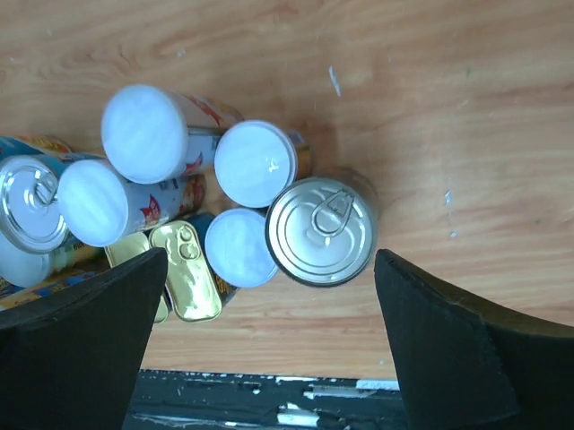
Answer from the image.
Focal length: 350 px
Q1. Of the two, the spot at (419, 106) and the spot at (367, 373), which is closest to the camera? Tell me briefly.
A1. Closer: the spot at (419, 106)

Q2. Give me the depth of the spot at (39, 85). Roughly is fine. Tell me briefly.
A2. That's 397 mm.

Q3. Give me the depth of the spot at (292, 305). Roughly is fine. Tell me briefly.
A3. It's 363 mm away.

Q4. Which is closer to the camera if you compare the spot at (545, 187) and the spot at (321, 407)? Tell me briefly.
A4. Looks like the spot at (545, 187).

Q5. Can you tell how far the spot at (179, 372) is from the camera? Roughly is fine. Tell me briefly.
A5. It's 423 mm away.

